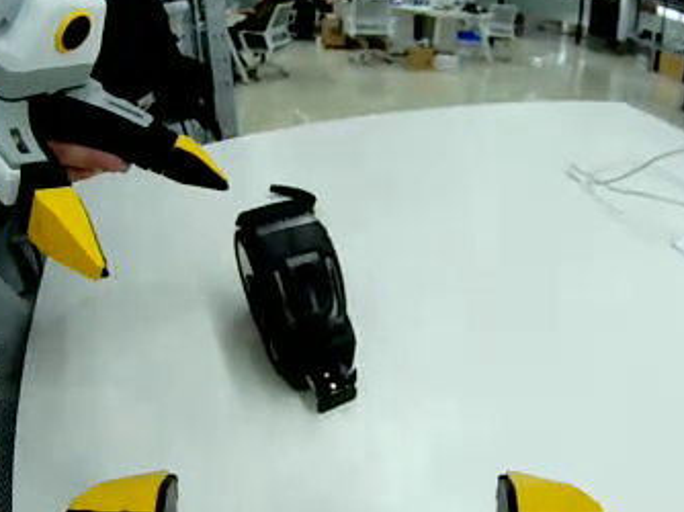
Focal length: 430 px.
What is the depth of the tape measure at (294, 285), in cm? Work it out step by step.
Physical span ≈ 11.8 cm
Edges: (267, 204), (335, 408)
Span in pixels = √((335 − 267)² + (408 − 204)²) = 215 px
Distance from the camera = focal length × physical span / span in pixels = 430 × 11.8 / 215 = 23.6 cm
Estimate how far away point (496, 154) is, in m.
0.496
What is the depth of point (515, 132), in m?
0.564
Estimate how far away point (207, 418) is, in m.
0.219
